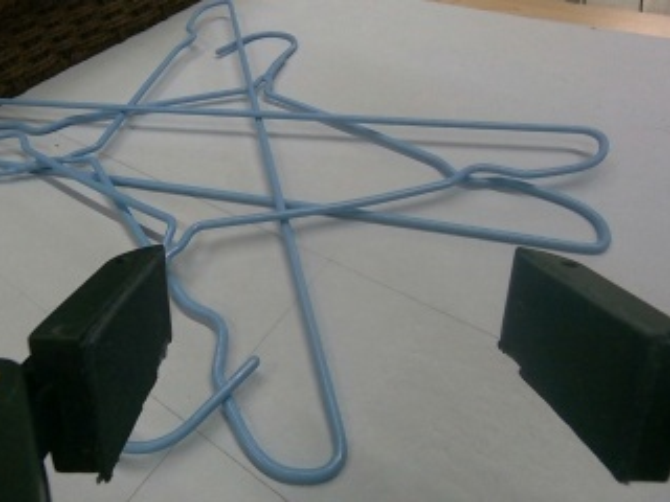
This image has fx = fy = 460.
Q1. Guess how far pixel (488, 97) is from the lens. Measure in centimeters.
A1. Approx. 29.9 cm

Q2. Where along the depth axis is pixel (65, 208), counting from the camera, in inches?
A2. Approx. 9.3 in

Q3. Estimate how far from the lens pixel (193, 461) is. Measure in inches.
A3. Approx. 5.9 in

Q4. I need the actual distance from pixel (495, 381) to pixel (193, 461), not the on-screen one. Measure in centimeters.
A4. Approx. 11.0 cm

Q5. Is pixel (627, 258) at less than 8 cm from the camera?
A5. No

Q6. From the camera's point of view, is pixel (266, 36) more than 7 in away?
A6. Yes

